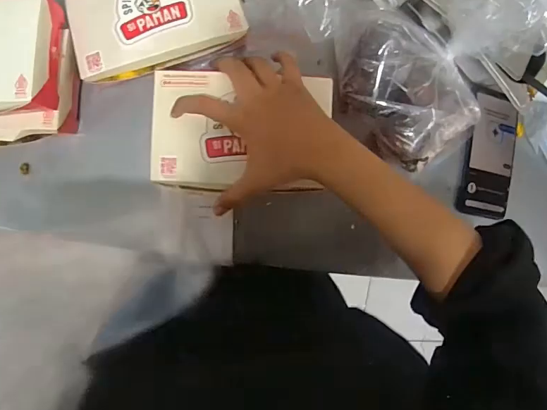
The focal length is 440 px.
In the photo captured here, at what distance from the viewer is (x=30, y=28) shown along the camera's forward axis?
31.3 cm

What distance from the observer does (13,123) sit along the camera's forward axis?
37.1cm

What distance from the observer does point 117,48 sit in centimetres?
38.2

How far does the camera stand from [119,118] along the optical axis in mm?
468

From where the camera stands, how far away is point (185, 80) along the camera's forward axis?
1.300ft

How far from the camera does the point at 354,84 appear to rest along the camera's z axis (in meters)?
0.412

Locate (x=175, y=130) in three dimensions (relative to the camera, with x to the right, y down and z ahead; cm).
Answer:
(-9.1, -7.1, 39.8)

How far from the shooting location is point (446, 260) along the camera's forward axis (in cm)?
32.3

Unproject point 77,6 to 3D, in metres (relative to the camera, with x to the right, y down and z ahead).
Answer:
(-0.194, -0.204, 0.375)

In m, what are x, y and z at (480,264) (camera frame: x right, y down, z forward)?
(0.159, 0.045, 0.302)

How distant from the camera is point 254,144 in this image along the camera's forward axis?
1.242 ft

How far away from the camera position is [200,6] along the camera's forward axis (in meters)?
0.386
